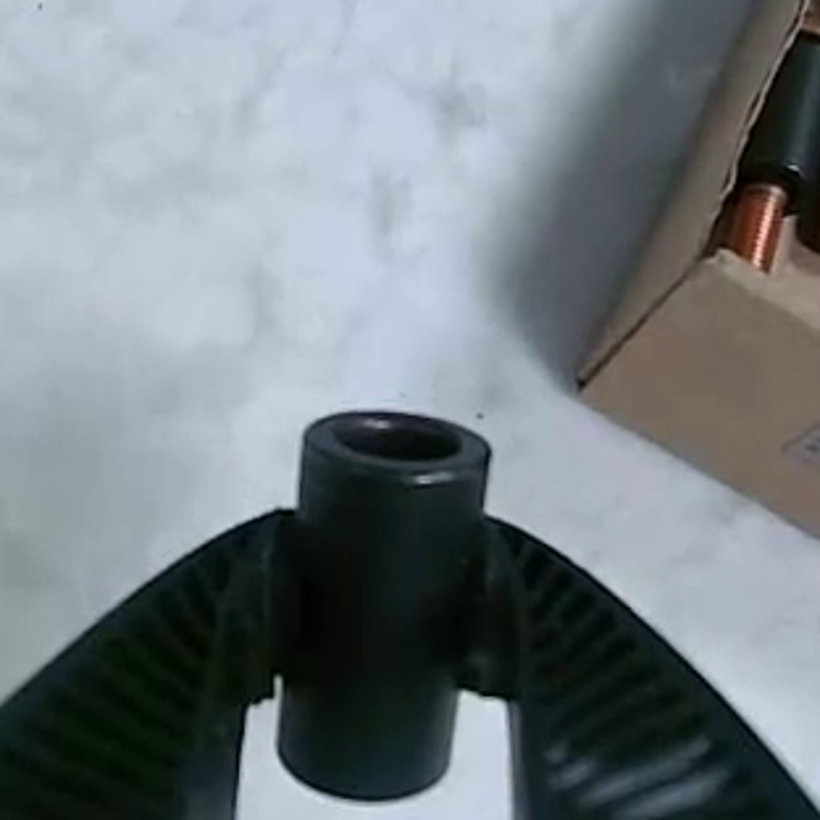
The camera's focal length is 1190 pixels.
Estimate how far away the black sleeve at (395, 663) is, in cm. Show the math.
Physical size ~ 4.1 cm
Edge pixels: (395, 413), (395, 800)
Apparent size = 800 - 413 = 387 px
Distance from the camera = focal length * physical size / apparent size = 1190 * 4.1 / 387 = 12.6 cm
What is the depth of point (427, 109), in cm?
24.5
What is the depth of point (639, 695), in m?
0.10
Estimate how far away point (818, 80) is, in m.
0.23
